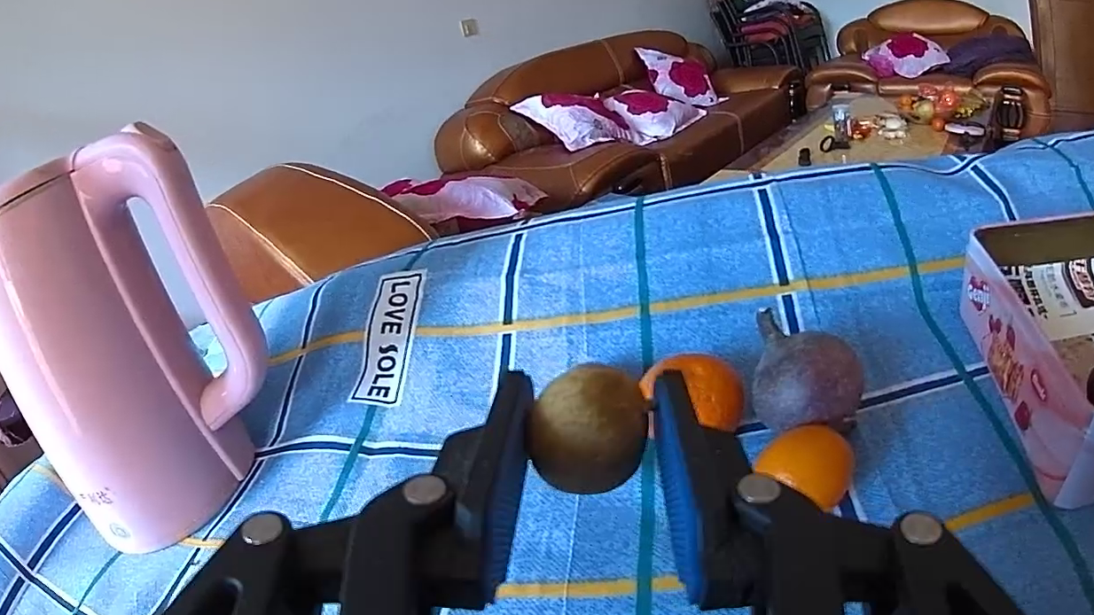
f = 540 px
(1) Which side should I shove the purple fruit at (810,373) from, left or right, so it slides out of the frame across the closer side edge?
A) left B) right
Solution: A) left
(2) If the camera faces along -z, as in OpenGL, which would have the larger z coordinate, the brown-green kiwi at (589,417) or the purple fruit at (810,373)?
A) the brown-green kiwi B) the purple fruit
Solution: A) the brown-green kiwi
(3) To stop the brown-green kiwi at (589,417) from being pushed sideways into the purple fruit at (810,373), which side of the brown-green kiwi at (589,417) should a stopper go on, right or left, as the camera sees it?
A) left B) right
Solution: B) right
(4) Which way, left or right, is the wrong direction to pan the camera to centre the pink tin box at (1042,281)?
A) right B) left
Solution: B) left
